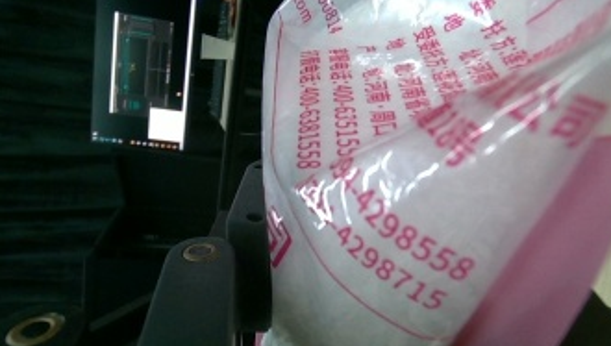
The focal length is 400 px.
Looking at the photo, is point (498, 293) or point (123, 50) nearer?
point (498, 293)

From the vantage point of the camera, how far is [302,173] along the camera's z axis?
9.0 cm

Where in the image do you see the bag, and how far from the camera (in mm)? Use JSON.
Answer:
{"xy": [441, 182], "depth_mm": 65}

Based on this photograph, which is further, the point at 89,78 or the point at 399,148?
the point at 89,78

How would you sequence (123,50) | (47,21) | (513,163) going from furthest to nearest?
(47,21), (123,50), (513,163)

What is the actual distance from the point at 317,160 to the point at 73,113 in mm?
2296

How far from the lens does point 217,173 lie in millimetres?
1982

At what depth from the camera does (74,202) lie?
2120mm

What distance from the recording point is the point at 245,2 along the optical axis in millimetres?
1206

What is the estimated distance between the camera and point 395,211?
0.226 feet

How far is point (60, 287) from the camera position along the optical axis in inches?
85.99

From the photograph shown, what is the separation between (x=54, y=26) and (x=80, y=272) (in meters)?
1.26

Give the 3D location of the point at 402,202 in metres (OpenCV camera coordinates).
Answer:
(0.017, 0.005, 0.068)

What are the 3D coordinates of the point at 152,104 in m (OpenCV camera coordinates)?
(-0.693, -0.309, 1.860)

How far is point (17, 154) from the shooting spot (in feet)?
6.76

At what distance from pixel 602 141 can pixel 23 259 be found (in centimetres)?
263.4

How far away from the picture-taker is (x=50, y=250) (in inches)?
84.55

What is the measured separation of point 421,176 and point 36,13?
7.934 feet
